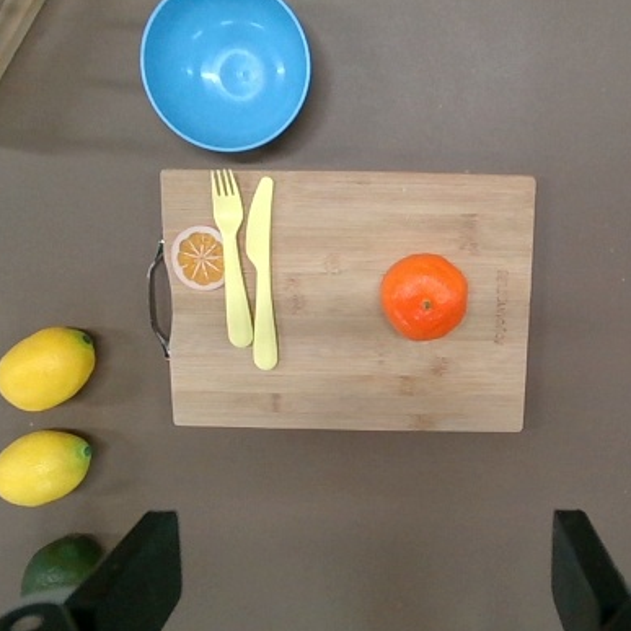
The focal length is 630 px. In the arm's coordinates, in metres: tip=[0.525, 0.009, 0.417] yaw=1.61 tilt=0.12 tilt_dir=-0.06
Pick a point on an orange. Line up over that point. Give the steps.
Orange: pixel (423, 287)
Where the gripper would land: (400, 267)
Offset right in the image: about 0.018 m
Offset up in the image: about -0.014 m
Image right, in the arm's axes = (cos(yaw), sin(yaw)) = (cos(1.61), sin(1.61)) = (-0.039, 0.999)
Image up, in the arm's axes = (-sin(yaw), cos(yaw)) = (-0.999, -0.039)
Move = offset right * image right + offset up * image up = 0.018 * (-0.039, 0.999) + (-0.014) * (-0.999, -0.039) = (0.013, 0.019) m
Goal = tip + move = (0.525, 0.009) + (0.013, 0.019) = (0.538, 0.028) m
Distance to move = sqrt(0.013^2 + 0.019^2) = 0.023 m
Lined up before moving (within 0.02 m)? 0.023 >= 0.02, so no
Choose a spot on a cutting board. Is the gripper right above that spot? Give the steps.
Cutting board: pixel (346, 372)
Where the gripper would land: (400, 267)
Offset right in the image: about -0.053 m
Offset up in the image: about -0.103 m
Image right, in the arm's axes = (cos(yaw), sin(yaw)) = (cos(1.61), sin(1.61)) = (-0.039, 0.999)
Image up, in the arm's axes = (-sin(yaw), cos(yaw)) = (-0.999, -0.039)
Move = offset right * image right + offset up * image up = -0.053 * (-0.039, 0.999) + (-0.103) * (-0.999, -0.039) = (0.105, -0.049) m
Goal = tip + move = (0.525, 0.009) + (0.105, -0.049) = (0.630, -0.040) m
Distance to move = sqrt(0.105^2 + (-0.049)^2) = 0.116 m
Lined up (within 0.02 m)? 0.116 >= 0.02, so no
